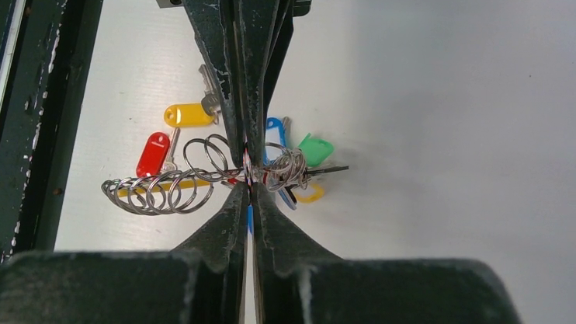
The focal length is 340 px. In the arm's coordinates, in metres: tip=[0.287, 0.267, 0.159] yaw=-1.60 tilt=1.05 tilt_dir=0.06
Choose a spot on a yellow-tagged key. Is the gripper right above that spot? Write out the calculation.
Yellow-tagged key: at (183, 114)
Going straight down, the gripper lands at: (275, 196)
Error right in the image ≈ -0.085 m
Error up in the image ≈ 0.078 m
Image right, in the arm's axes = (cos(yaw), sin(yaw)) = (cos(-1.60), sin(-1.60)) = (-0.029, -1.000)
Image up, in the arm's axes = (-sin(yaw), cos(yaw)) = (1.000, -0.029)
Move = error right * image right + error up * image up = -0.085 * (-0.029, -1.000) + 0.078 * (1.000, -0.029) = (0.080, 0.083) m
New position = tip + move = (0.287, 0.267) + (0.080, 0.083) = (0.367, 0.350) m
Distance to move = sqrt(0.080^2 + 0.083^2) = 0.115 m
Lined up (within 0.02 m)? 0.115 >= 0.02, so no
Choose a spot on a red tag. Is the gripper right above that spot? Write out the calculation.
Red tag: at (153, 155)
Going straight down, the gripper lands at: (275, 196)
Error right in the image ≈ -0.114 m
Error up in the image ≈ 0.039 m
Image right, in the arm's axes = (cos(yaw), sin(yaw)) = (cos(-1.60), sin(-1.60)) = (-0.029, -1.000)
Image up, in the arm's axes = (-sin(yaw), cos(yaw)) = (1.000, -0.029)
Move = error right * image right + error up * image up = -0.114 * (-0.029, -1.000) + 0.039 * (1.000, -0.029) = (0.042, 0.113) m
New position = tip + move = (0.287, 0.267) + (0.042, 0.113) = (0.329, 0.380) m
Distance to move = sqrt(0.042^2 + 0.113^2) = 0.121 m
Lined up (within 0.02 m)? 0.121 >= 0.02, so no
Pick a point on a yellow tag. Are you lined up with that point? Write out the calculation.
Yellow tag: at (304, 197)
Going straight down, the gripper lands at: (275, 196)
Error right in the image ≈ 0.026 m
Error up in the image ≈ -0.001 m
Image right, in the arm's axes = (cos(yaw), sin(yaw)) = (cos(-1.60), sin(-1.60)) = (-0.029, -1.000)
Image up, in the arm's axes = (-sin(yaw), cos(yaw)) = (1.000, -0.029)
Move = error right * image right + error up * image up = 0.026 * (-0.029, -1.000) + (-0.001) * (1.000, -0.029) = (-0.002, -0.026) m
New position = tip + move = (0.287, 0.267) + (-0.002, -0.026) = (0.285, 0.241) m
Distance to move = sqrt((-0.002)^2 + (-0.026)^2) = 0.026 m
Lined up (within 0.02 m)? 0.026 >= 0.02, so no
